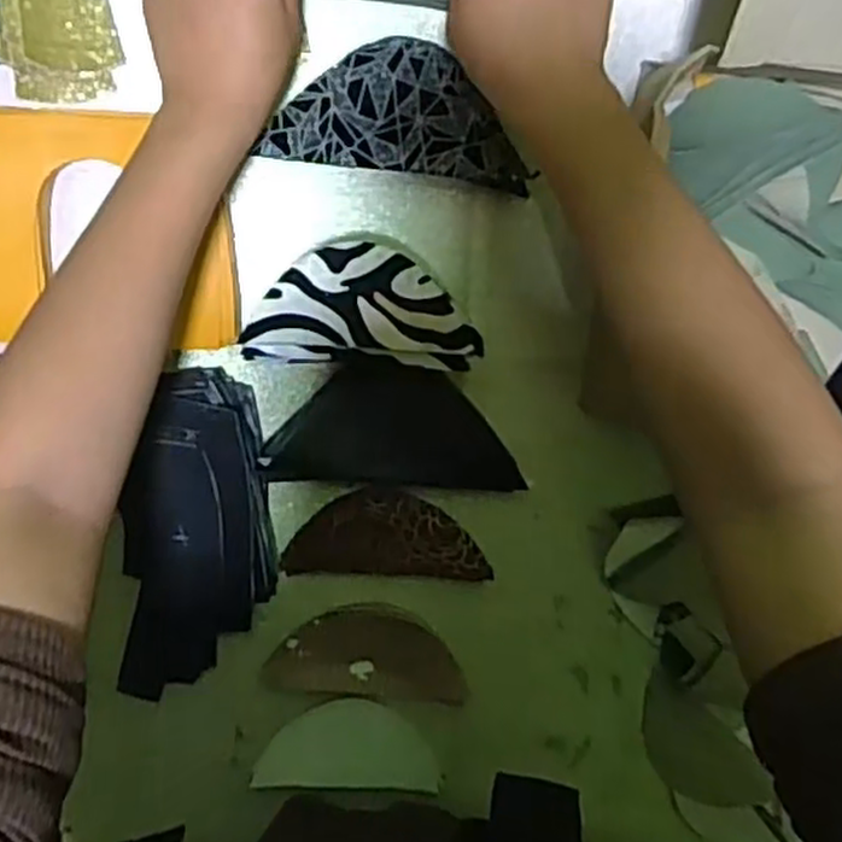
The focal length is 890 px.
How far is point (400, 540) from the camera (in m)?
0.52
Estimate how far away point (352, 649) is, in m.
0.53
